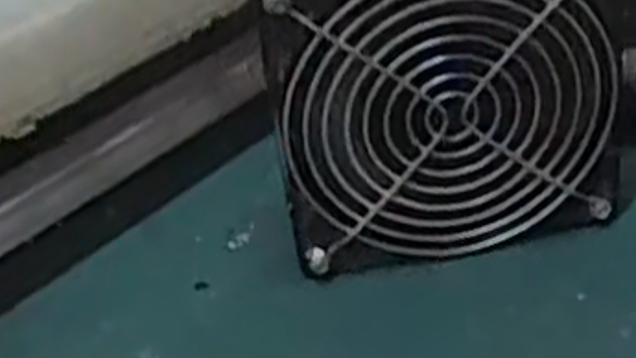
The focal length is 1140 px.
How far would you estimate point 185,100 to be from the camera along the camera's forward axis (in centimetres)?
51.1

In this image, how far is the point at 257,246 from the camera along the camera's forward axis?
429 mm

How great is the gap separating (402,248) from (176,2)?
12.3 centimetres

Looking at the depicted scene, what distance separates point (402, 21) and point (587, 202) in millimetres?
107

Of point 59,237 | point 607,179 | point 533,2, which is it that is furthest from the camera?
point 59,237

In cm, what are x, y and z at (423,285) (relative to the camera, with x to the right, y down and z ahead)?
(3.7, 3.7, 40.2)

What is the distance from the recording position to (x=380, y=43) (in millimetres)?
358

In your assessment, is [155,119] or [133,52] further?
[155,119]

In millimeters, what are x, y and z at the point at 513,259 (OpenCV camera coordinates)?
(70, 29, 407)

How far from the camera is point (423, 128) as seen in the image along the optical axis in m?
0.380

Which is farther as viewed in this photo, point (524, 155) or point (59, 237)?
point (59, 237)

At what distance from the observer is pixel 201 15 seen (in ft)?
1.400

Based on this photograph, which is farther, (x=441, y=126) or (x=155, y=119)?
(x=155, y=119)

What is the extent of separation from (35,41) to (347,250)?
12.8 cm

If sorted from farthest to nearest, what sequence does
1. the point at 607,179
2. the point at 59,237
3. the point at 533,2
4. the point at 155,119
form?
the point at 155,119 > the point at 59,237 > the point at 607,179 > the point at 533,2

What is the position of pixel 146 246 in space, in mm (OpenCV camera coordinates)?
(-66, 26, 443)

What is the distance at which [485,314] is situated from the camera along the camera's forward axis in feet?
1.253

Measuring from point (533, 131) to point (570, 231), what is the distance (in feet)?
0.163

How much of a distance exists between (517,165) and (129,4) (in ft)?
0.487

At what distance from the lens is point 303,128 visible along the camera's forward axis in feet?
1.240

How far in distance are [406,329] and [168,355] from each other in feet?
0.263

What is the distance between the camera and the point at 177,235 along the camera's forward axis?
443 millimetres

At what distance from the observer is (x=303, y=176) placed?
0.387 metres
